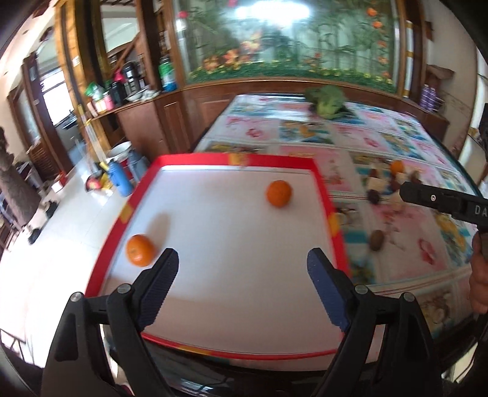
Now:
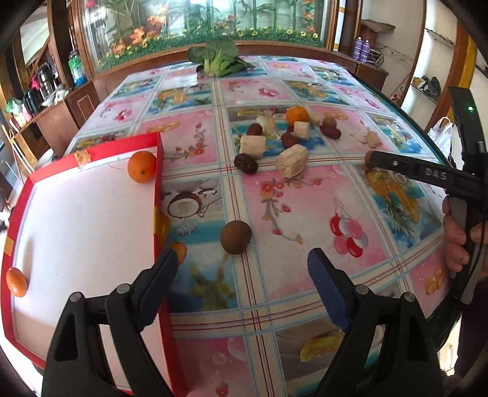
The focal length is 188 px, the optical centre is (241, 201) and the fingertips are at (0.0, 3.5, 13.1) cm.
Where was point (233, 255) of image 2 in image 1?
[373, 252]
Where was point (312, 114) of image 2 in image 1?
[405, 167]
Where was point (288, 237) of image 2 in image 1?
[398, 246]
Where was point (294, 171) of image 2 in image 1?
[401, 207]
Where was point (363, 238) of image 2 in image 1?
[434, 254]
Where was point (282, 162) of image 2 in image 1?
[395, 200]
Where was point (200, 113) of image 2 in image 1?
[329, 151]
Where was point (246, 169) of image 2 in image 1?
[374, 201]
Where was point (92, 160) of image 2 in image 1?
[250, 164]
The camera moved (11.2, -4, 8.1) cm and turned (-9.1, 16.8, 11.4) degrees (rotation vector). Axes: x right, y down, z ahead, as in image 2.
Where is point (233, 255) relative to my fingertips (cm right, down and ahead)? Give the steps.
Same point in image 1: (373, 252)
Lens distortion: too large to triangulate
Depth ~ 14.7 cm
Right of the camera = (x - centre x) * depth / focal length = (233 - 241) * 14.7 / 188 = -0.6 cm
Down from the camera = (y - centre y) * depth / focal length = (255 - 201) * 14.7 / 188 = 4.2 cm
Offset = (right, down, depth) - fingertips = (-0.6, 4.2, 14.7) - (0.0, 3.5, 13.1) = (-0.6, 0.7, 1.6) cm
Between the fingers? maybe
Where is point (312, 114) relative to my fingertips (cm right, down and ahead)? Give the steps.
Same point in image 1: (405, 167)
Lens distortion: too large to triangulate
Depth ~ 25.1 cm
Right of the camera ~ 10.8 cm
Down from the camera ~ -13.2 cm
Offset = (right, down, depth) - fingertips = (10.8, -13.2, 25.1) - (0.0, 3.5, 13.1) = (10.8, -16.7, 12.0) cm
Between the fingers? no
